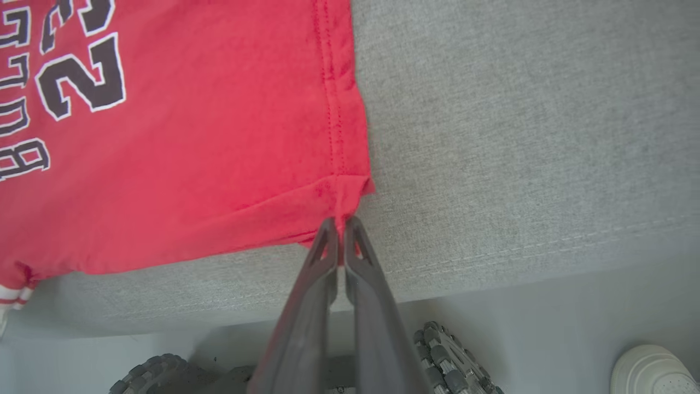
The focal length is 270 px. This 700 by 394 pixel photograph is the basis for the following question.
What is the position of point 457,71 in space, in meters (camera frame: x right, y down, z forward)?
(0.054, -0.075, 0.136)

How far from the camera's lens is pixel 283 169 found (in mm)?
146

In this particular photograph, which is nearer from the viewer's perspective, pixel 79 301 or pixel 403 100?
pixel 403 100

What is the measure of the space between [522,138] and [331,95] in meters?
0.099

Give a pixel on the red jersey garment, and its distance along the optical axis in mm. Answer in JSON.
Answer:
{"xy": [208, 136], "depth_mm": 152}

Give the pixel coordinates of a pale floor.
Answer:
(536, 328)

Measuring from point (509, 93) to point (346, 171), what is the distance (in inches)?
3.54

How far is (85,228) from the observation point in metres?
0.171

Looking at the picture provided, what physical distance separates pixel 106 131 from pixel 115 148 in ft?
0.039

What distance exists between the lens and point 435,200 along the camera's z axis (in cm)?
14.4

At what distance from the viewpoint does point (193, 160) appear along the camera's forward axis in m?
0.154

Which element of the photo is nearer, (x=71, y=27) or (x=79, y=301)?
(x=71, y=27)

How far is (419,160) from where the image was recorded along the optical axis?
0.143m

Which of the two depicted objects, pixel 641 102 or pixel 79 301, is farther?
pixel 79 301

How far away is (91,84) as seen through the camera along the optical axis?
0.524 ft

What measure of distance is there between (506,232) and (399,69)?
0.102 meters

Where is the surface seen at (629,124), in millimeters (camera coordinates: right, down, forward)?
(135, -45, 124)

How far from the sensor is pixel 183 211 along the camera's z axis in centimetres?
15.8

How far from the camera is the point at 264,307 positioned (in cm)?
17.7

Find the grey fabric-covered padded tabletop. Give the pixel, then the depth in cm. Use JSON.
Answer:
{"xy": [519, 136], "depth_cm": 13.4}
